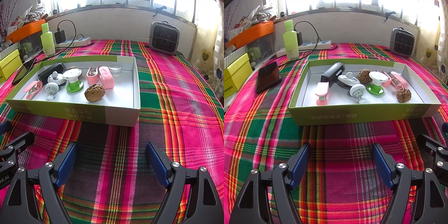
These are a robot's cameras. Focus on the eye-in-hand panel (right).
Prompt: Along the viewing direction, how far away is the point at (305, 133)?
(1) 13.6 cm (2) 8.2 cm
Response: 1

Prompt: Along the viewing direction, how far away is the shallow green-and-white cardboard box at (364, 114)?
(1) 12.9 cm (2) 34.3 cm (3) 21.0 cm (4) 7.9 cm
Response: 1

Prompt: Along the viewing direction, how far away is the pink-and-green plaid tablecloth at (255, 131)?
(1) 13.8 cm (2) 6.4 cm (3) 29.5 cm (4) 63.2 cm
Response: 1

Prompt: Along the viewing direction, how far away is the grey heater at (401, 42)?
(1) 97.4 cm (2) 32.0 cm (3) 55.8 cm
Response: 2

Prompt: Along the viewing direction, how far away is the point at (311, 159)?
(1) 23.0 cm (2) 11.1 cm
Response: 2

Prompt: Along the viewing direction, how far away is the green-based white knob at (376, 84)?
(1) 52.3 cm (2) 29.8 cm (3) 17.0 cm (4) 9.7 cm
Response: 3

